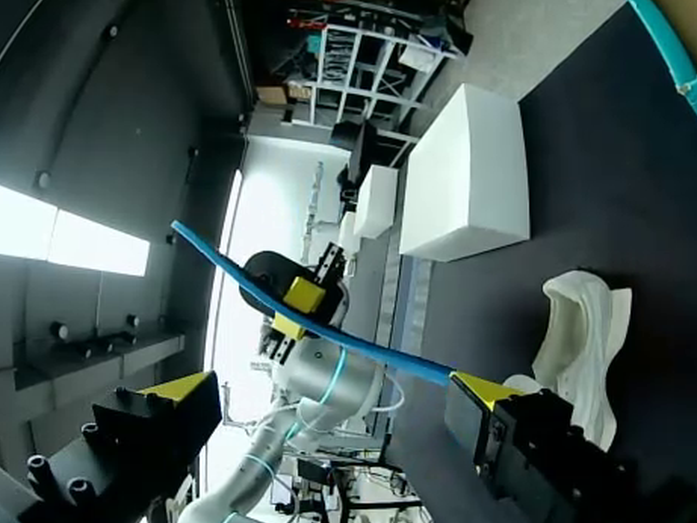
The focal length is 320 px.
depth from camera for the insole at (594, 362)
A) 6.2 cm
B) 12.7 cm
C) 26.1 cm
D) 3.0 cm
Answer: C)
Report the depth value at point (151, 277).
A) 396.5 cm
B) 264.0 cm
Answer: A)
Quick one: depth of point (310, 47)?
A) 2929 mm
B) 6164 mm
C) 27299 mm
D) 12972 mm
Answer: A)
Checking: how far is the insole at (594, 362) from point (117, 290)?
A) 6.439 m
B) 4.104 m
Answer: B)
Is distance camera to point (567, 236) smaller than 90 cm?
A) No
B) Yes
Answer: B)
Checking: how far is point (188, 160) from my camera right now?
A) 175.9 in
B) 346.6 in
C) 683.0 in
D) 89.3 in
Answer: A)
